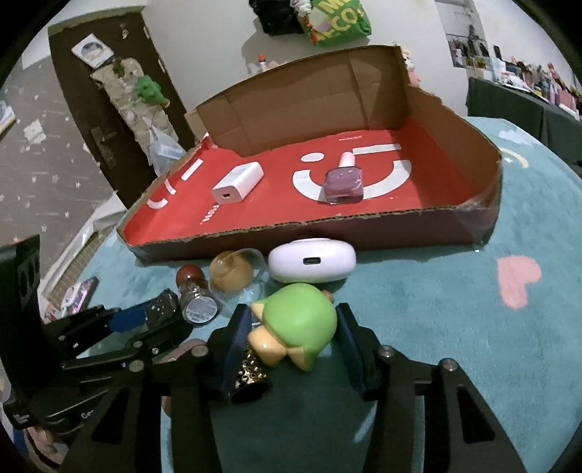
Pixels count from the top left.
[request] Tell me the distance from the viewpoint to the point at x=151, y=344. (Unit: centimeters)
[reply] About 11.6 cm from the camera.
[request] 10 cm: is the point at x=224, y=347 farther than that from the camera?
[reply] no
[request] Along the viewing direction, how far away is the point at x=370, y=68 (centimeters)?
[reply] Looks like 22.0 cm.
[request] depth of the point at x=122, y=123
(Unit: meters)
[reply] I'd say 0.785 m.
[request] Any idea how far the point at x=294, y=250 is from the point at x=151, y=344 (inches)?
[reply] Best guess: 4.4 in.
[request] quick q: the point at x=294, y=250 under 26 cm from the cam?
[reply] yes
